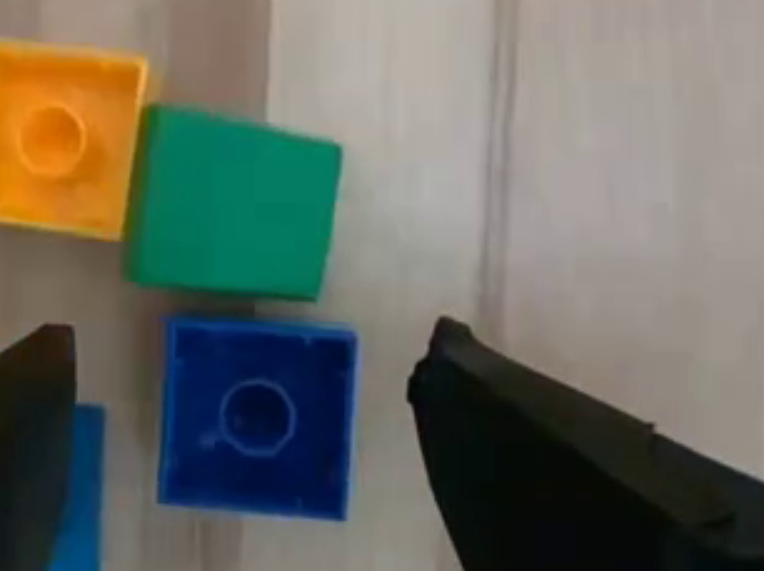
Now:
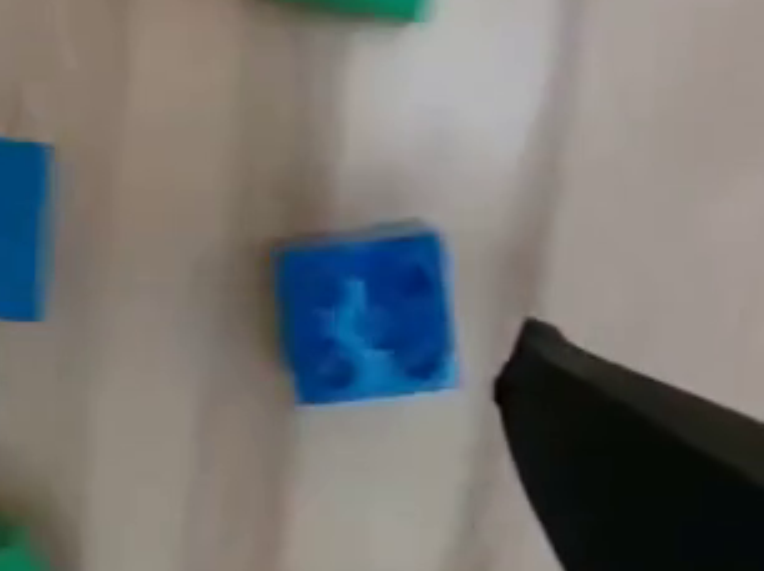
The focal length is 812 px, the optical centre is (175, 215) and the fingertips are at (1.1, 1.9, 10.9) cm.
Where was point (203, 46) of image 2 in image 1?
[93, 328]
